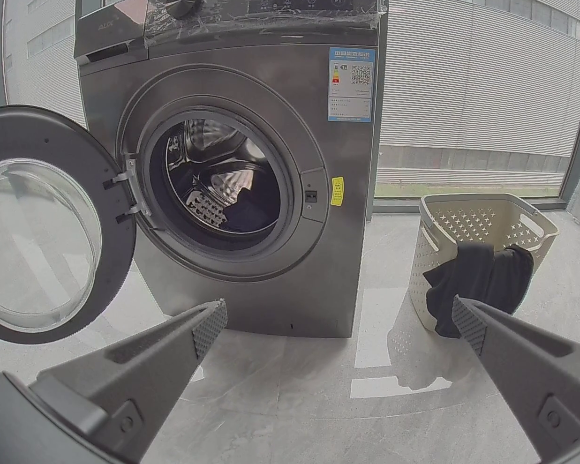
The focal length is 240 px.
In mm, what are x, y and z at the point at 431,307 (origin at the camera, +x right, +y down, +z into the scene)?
(335, 199, 536)

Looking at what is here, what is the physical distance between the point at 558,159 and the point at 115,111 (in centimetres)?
211.0

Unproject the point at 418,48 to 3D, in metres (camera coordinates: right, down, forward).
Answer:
(0.551, -0.798, 0.773)

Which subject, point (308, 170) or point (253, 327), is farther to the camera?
point (253, 327)

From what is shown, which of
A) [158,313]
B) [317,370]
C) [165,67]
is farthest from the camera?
[158,313]

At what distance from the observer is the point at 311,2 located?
23.8cm

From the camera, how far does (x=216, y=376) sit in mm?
628

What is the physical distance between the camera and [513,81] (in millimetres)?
743

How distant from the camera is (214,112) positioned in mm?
369

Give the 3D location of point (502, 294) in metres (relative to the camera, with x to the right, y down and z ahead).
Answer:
(0.499, 0.180, 0.456)

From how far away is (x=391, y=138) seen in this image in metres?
1.053

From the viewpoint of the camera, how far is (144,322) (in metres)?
0.769

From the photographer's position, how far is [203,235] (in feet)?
1.930

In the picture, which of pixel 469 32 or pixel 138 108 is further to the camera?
pixel 469 32

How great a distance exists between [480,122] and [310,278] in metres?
1.177

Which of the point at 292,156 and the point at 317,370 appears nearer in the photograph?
the point at 292,156

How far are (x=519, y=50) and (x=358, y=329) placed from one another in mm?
1481

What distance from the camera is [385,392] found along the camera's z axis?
0.544 meters

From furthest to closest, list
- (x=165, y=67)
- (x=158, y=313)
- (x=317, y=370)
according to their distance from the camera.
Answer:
(x=158, y=313) → (x=317, y=370) → (x=165, y=67)

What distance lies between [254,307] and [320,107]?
51.0 cm

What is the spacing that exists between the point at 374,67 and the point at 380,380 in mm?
703

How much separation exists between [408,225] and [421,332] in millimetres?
599

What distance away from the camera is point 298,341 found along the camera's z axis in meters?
0.702
